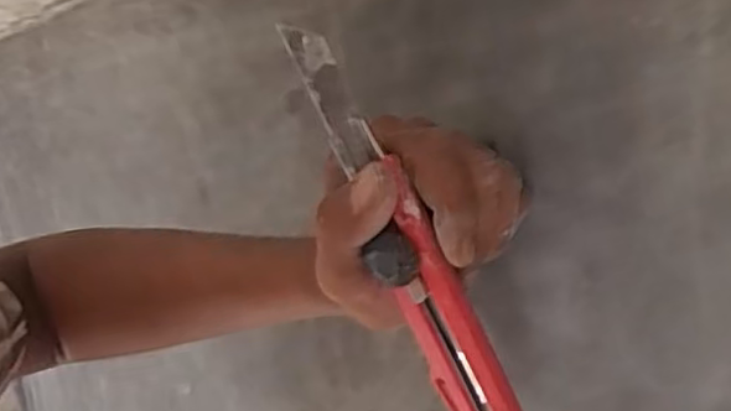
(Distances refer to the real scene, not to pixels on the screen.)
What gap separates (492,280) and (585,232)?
0.179 ft

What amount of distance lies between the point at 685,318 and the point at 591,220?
5.3 cm

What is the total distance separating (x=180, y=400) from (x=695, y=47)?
56.5 cm

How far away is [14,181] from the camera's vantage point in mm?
1047

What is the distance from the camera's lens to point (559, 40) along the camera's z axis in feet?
1.023

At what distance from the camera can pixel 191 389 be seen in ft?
2.253

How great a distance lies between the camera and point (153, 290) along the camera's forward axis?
444 mm

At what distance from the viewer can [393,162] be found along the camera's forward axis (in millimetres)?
286

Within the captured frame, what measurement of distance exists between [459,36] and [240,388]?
34.8 centimetres

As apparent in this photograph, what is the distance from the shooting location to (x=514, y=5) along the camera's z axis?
32.7cm

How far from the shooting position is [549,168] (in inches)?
12.81

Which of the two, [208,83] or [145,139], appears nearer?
[208,83]

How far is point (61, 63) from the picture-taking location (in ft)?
2.593

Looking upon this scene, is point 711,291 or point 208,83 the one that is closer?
point 711,291

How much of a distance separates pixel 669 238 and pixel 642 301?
2.9 centimetres

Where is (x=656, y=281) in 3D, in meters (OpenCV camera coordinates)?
(0.107, 0.028, 0.292)

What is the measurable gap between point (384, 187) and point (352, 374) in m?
0.224

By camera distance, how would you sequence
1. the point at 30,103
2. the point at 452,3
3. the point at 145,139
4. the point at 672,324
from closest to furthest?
the point at 672,324 → the point at 452,3 → the point at 145,139 → the point at 30,103

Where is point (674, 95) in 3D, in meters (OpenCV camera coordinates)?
(0.106, -0.038, 0.273)

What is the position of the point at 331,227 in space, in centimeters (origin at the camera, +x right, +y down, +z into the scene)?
(-1.2, 0.8, 28.6)

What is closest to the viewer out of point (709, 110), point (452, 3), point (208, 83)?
point (709, 110)

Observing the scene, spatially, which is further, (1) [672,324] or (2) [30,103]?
(2) [30,103]

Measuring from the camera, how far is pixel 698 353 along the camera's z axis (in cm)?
28.2
